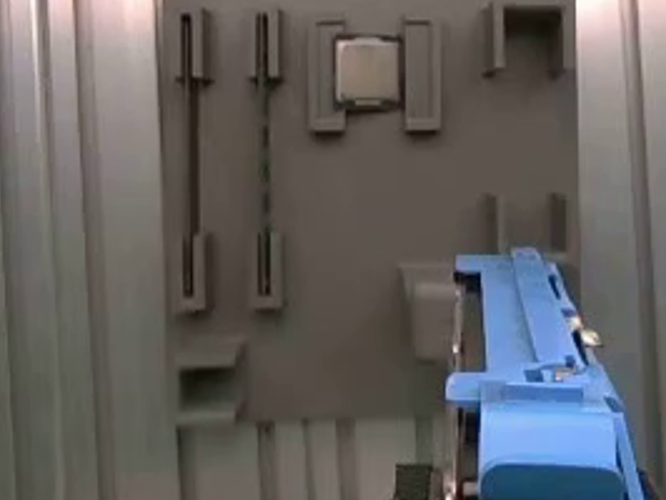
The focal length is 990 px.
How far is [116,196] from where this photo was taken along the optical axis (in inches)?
20.41

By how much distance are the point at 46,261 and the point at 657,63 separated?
328 mm

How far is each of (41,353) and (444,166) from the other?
222 mm

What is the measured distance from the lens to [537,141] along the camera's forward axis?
1.626 feet

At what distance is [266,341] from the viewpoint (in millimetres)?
512

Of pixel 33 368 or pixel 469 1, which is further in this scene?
pixel 33 368

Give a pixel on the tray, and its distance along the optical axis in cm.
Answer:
(424, 186), 50.0 cm

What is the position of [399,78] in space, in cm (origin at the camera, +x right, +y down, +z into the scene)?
(3.3, -8.6, 49.0)

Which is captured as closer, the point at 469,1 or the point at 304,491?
the point at 469,1

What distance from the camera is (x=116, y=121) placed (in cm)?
51.5

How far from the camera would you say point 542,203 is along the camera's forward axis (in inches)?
19.50

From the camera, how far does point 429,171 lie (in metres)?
0.499

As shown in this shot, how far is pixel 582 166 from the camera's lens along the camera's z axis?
0.505 metres

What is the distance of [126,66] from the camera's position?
512 mm

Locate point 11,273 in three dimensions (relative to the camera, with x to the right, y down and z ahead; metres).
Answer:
(-0.158, 0.010, 0.525)

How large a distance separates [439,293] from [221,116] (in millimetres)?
184

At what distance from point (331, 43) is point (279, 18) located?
2.9 centimetres
